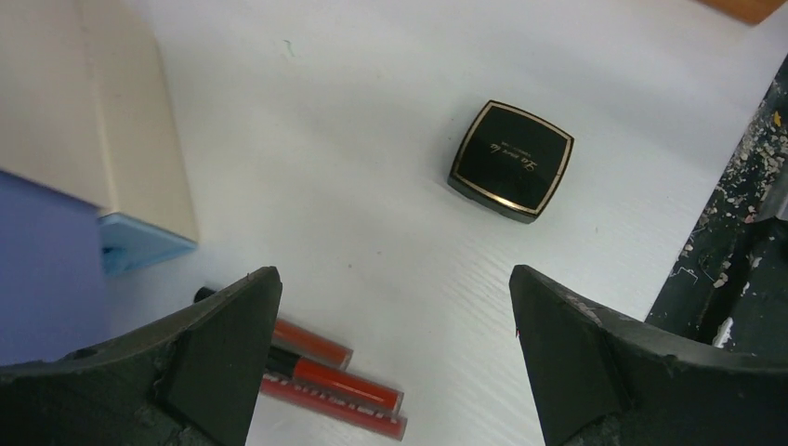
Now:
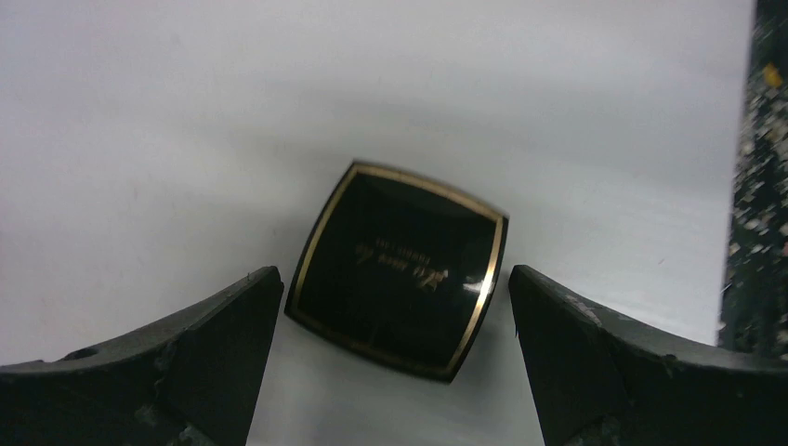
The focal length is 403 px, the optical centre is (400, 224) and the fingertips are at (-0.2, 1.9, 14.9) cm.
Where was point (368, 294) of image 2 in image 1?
[495, 165]
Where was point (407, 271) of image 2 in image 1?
[518, 159]
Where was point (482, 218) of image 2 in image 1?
[560, 137]
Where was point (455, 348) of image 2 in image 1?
[541, 201]
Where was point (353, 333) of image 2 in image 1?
[486, 187]
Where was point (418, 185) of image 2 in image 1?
[526, 116]
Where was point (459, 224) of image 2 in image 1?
[547, 139]
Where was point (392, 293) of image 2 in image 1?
[508, 167]
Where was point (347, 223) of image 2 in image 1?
[489, 129]
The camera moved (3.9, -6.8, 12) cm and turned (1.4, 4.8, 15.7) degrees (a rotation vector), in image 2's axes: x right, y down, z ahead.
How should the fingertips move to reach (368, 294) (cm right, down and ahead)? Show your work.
Match in image 1: (495, 165)
Lens distortion: small
Without the rotation = (495, 165) rotated by (-1.4, -4.8, -15.7) degrees = (442, 157)
Parallax in y = 157 − 294 = -137 px
Pixels from centre = 157 − 224 = -67 px
Depth = (focal length × move down − pixels from centre × move ahead) / parallax = (403 × (-6.8) − (-67) × 12) / (-137) = (-2740.4 − (-804)) / (-137) = -1936.4 / (-137) = 14.1 cm
Right of the camera = (x − centre x) × depth / focal length = (368 − 400) × 14.1 / 403 = -1.1 cm
Down from the camera = (y − centre y) × depth / focal length = (294 − 224) × 14.1 / 403 = 2.4 cm
From the fingertips = (right, down, depth) − fingertips = (-1.1, 2.4, 14.1) − (-0.2, 1.9, 14.9) = (-0.9, 0.5, -0.8) cm
Between the fingers? yes
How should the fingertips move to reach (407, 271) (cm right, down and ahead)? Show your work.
Match in image 1: (518, 159)
Lens distortion: small
Without the rotation = (518, 159) rotated by (-1.4, -4.8, -15.7) degrees = (462, 146)
Parallax in y = 146 − 271 = -125 px
Pixels from centre = 146 − 224 = -78 px
Depth = (focal length × move down − pixels from centre × move ahead) / parallax = (403 × (-6.8) − (-78) × 12) / (-125) = (-2740.4 − (-936)) / (-125) = -1804.4 / (-125) = 14.4 cm
Right of the camera = (x − centre x) × depth / focal length = (407 − 400) × 14.4 / 403 = 0.3 cm
Down from the camera = (y − centre y) × depth / focal length = (271 − 224) × 14.4 / 403 = 1.7 cm
From the fingertips = (right, down, depth) − fingertips = (0.3, 1.7, 14.4) − (-0.2, 1.9, 14.9) = (0.5, -0.2, -0.5) cm
Between the fingers? yes
